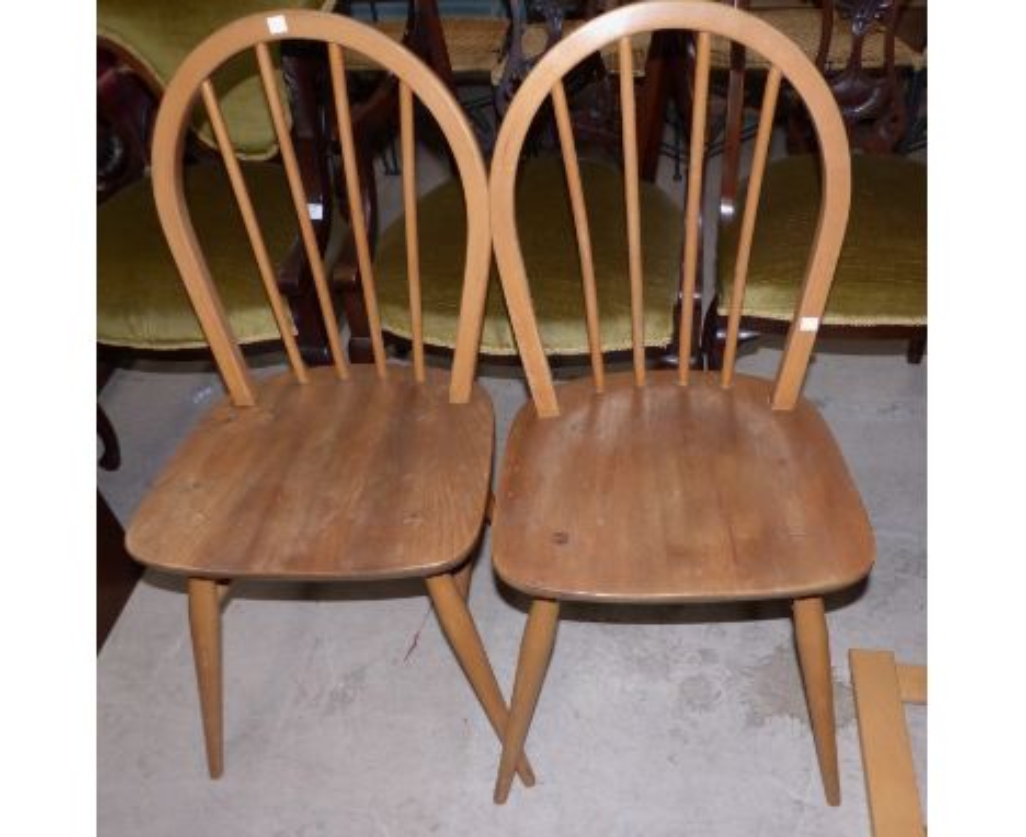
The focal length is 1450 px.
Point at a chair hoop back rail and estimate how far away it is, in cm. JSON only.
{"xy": [185, 231], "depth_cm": 169.8}
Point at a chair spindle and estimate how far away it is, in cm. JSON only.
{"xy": [696, 196], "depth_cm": 165.0}
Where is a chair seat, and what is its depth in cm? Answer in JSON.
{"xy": [676, 498], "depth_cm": 163.6}
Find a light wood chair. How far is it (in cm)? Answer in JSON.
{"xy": [332, 419], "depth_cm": 179.3}
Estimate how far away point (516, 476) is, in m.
1.689
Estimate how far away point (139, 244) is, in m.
2.044
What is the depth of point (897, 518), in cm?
217.7
